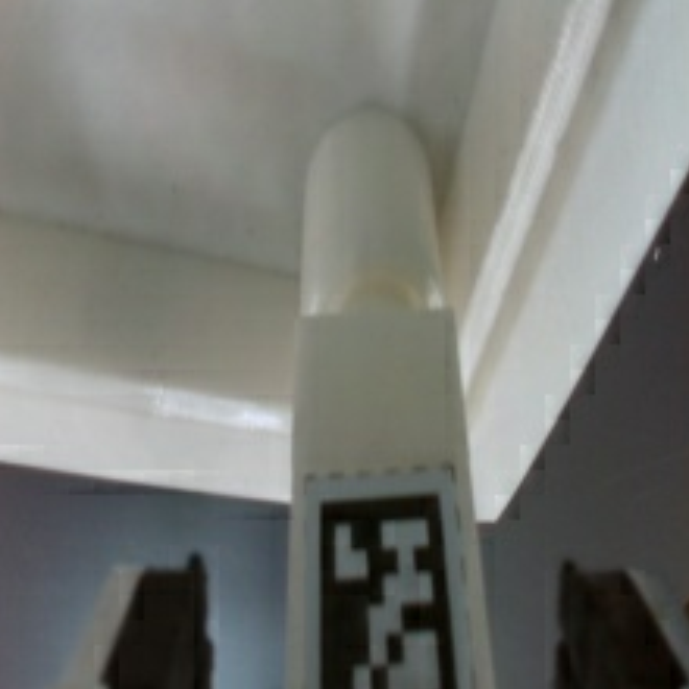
the spot at 195,176 depth - 0.12 metres
camera depth of the spot at 277,133 - 0.12 metres
sensor-to-spot at 192,339 distance - 0.13 metres
the spot at 305,631 → the spot at 602,176 length - 0.07 metres
depth of the spot at 678,245 - 0.14 metres
